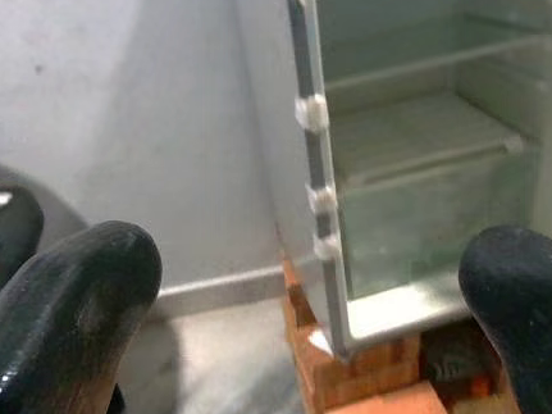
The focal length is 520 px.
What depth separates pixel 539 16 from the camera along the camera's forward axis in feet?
2.535

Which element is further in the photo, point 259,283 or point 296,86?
point 259,283

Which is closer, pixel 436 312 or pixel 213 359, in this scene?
pixel 436 312

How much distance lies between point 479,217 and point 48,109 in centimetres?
82.1

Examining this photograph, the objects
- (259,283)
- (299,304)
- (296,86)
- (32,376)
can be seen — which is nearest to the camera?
(32,376)

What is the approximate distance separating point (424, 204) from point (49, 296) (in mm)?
823

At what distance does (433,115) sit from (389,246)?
257 mm

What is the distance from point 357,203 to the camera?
2.659ft

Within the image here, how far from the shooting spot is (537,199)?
2.892 ft

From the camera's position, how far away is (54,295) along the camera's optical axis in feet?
0.226

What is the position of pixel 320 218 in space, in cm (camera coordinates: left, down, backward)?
(-5.9, 1.6, -70.3)

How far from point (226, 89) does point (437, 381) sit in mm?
701

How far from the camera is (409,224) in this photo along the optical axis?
2.827ft

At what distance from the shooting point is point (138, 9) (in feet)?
3.131

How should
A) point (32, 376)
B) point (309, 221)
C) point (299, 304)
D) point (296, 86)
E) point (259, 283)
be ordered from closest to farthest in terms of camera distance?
1. point (32, 376)
2. point (296, 86)
3. point (309, 221)
4. point (299, 304)
5. point (259, 283)

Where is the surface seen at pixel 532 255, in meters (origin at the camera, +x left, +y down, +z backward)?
(-0.041, 0.008, -0.084)

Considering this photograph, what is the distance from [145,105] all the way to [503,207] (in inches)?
27.13

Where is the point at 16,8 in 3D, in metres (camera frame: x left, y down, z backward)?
(0.459, -0.350, -0.929)

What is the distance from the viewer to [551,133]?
31.90 inches

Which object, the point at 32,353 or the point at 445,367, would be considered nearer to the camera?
the point at 32,353

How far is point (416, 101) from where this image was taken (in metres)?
0.994

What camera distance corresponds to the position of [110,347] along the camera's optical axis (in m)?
0.083

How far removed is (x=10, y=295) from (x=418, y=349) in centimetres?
92.0
